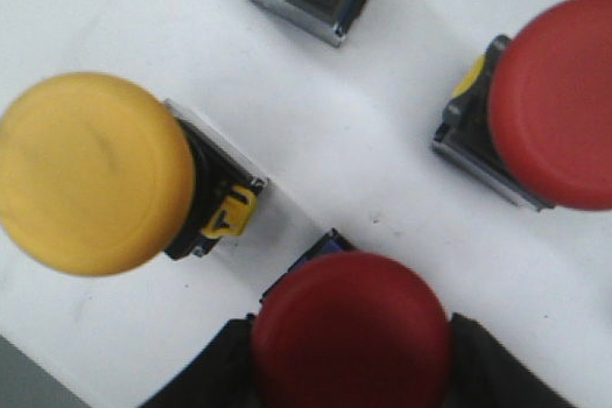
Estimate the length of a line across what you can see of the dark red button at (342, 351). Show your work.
Real size ≈ 3.9 cm
Opposite edges: (259, 310), (440, 399)
Size in the image = √((440 − 259)² + (399 − 310)²) = 202 px
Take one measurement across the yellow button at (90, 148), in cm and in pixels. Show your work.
Real size ≈ 3.8 cm
Opposite edges: (90, 72), (90, 275)
Size in the image = 275 − 72 = 203 px
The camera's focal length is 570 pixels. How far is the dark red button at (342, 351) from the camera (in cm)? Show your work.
Depth = focal length × real size / size in the image = 570 × 3.9 / 202 = 11.0 cm
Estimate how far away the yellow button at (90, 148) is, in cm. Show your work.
Depth = focal length × real size / size in the image = 570 × 3.8 / 203 = 10.7 cm
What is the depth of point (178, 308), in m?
0.180
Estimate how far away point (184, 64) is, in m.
0.175
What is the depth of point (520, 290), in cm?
17.8
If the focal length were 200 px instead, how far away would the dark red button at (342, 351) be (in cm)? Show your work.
Depth = focal length × real size / size in the image = 200 × 3.9 / 202 = 3.9 cm
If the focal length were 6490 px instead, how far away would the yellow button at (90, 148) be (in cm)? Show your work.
Depth = focal length × real size / size in the image = 6490 × 3.8 / 203 = 121.5 cm
